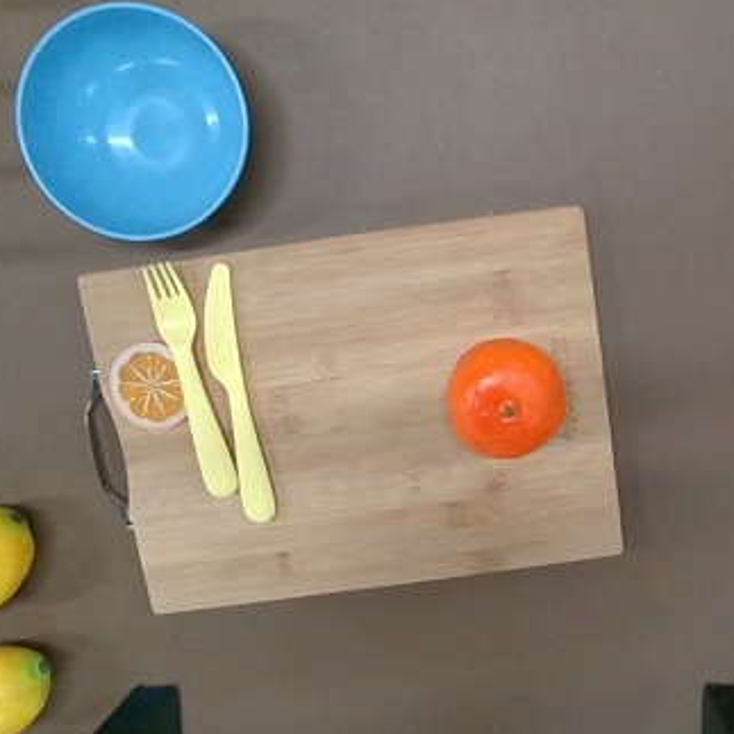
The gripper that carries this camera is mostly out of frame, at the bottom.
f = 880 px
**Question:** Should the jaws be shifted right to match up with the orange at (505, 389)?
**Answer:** yes

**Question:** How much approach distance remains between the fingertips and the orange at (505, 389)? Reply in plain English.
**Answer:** To be level with the orange at (505, 389), the gripper must still advance 360 millimeters.

